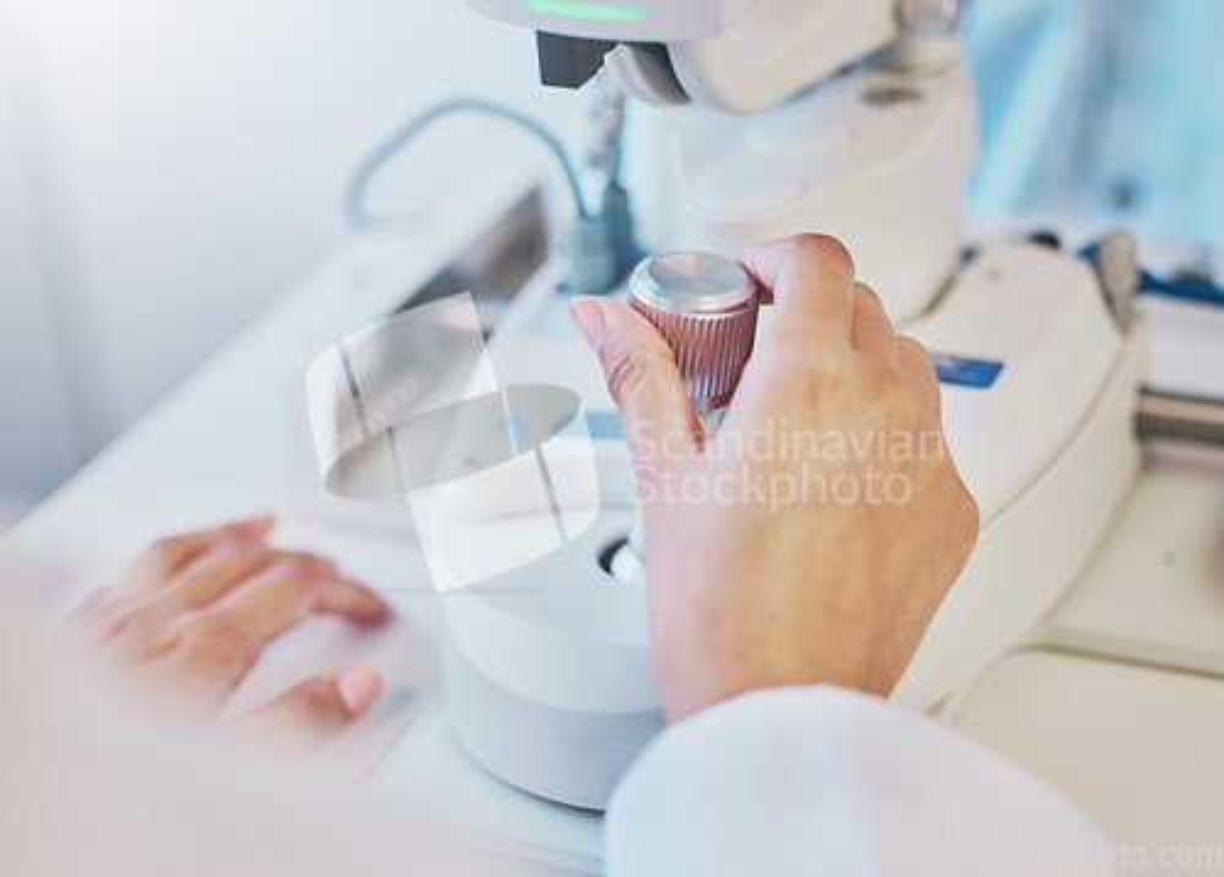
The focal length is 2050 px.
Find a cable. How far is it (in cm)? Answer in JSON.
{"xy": [419, 126], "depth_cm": 84.5}
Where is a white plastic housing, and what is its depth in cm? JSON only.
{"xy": [1002, 442], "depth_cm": 62.2}
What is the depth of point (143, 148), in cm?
107.6
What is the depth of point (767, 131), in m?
0.676
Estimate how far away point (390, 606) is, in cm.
67.4
